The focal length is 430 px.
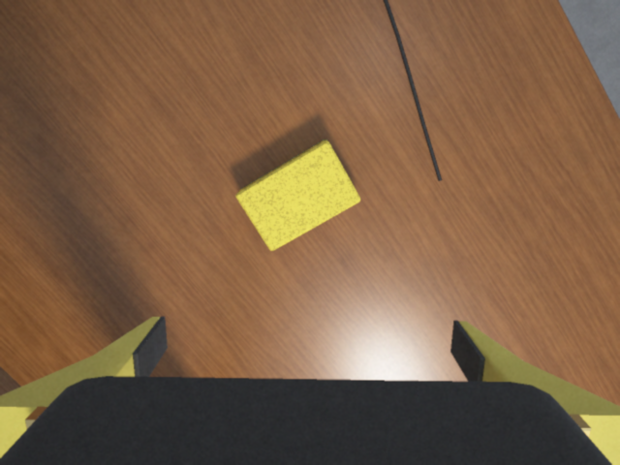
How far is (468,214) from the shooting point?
0.46 metres

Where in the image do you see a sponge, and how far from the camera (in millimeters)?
(298,195), 422 millimeters

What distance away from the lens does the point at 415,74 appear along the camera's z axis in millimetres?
420

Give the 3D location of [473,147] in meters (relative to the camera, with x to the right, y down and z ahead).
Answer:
(0.166, -0.086, 0.440)

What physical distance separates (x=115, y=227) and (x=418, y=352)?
0.36 metres

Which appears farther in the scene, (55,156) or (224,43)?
(55,156)

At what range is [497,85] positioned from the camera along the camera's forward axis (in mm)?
424

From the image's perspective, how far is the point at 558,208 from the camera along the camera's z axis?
458 mm

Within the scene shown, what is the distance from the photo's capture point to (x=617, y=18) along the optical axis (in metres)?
1.19

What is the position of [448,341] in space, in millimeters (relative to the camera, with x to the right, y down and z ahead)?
(159, 125, 498)

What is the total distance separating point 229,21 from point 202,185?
0.16 m

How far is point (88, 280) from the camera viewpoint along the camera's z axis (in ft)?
1.55

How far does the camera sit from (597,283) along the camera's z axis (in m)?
0.48

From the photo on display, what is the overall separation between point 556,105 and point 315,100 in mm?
239

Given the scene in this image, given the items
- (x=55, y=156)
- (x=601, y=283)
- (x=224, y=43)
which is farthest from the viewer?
(x=601, y=283)

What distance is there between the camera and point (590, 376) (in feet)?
1.68

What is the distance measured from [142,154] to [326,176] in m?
0.19

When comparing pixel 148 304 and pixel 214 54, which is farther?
pixel 148 304
